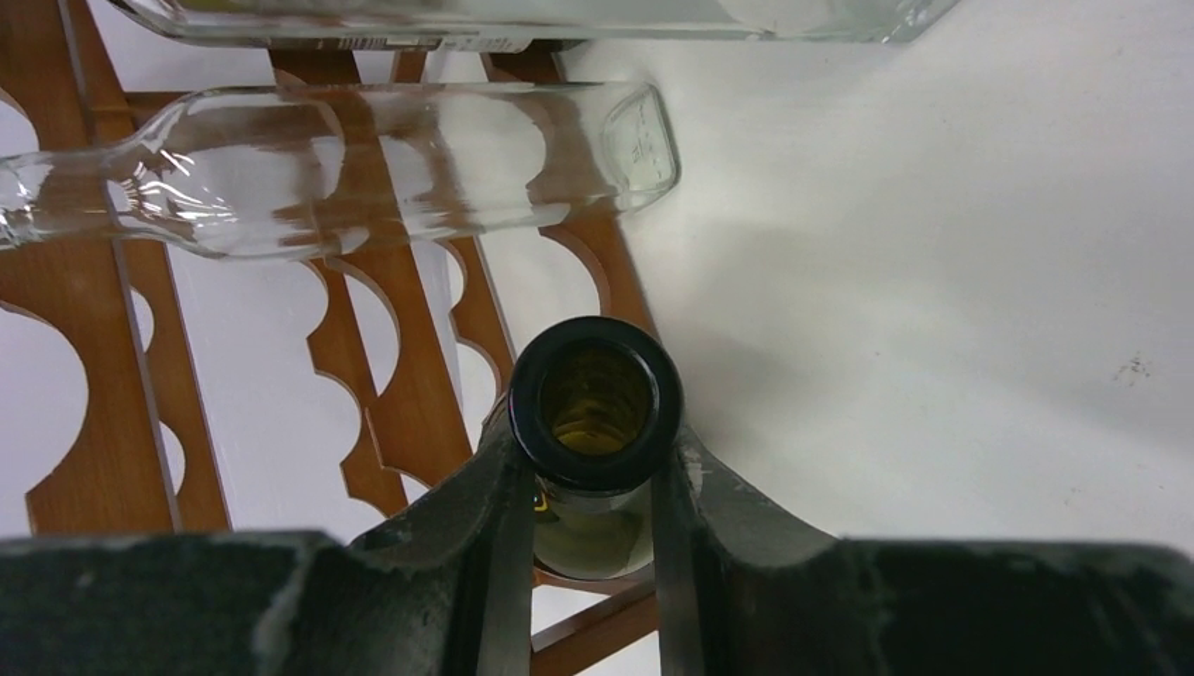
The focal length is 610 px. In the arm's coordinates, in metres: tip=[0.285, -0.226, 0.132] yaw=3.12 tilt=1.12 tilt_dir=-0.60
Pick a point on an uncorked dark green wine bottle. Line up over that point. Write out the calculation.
Uncorked dark green wine bottle: at (594, 400)
Where the gripper would land: (903, 329)
Error right in the image ≈ 0.017 m (measured in the arm's xy plane; from this camera angle, the point appears left of the landing spot)
Error up in the image ≈ 0.014 m (measured in the arm's xy plane; from this camera angle, the point appears below the landing spot)
Image right, in the arm's axes = (cos(yaw), sin(yaw)) = (cos(3.12), sin(3.12)) = (-1.000, 0.022)
Image up, in the arm's axes = (-sin(yaw), cos(yaw)) = (-0.022, -1.000)
Move = error right × image right + error up × image up = 0.017 × (-1.000, 0.022) + 0.014 × (-0.022, -1.000) = (-0.017, -0.014) m
New position = tip + move = (0.285, -0.226) + (-0.017, -0.014) = (0.268, -0.240) m
Length of the move = √((-0.017)² + (-0.014)²) = 0.022 m
Lined up before moving (within 0.02 m)? 0.022 ≥ 0.02, so no
